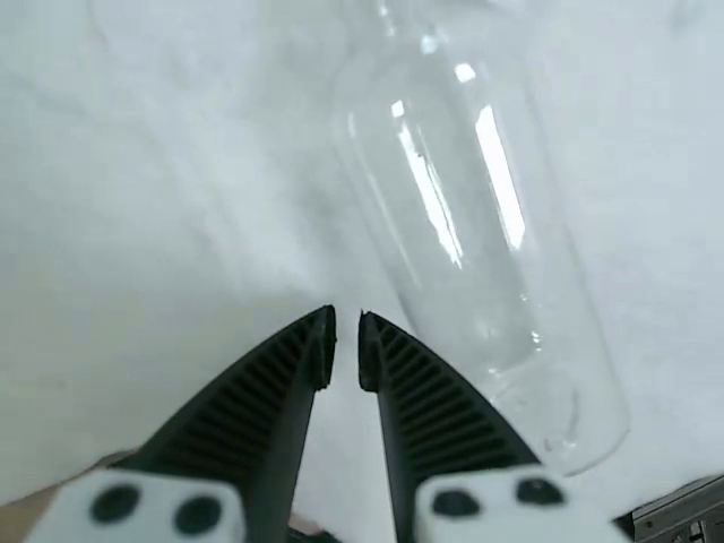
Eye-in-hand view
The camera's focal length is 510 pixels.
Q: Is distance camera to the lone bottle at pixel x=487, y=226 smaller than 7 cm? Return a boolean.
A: False
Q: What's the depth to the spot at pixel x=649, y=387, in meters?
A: I'd estimate 0.17 m.
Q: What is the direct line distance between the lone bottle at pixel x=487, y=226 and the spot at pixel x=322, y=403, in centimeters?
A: Around 7 cm, point to point.
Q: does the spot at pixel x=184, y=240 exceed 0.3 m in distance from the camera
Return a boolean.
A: False
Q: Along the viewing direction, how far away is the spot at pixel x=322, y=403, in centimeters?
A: Roughly 15 cm from the viewpoint.
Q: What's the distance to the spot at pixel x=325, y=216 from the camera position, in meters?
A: The depth is 0.14 m.
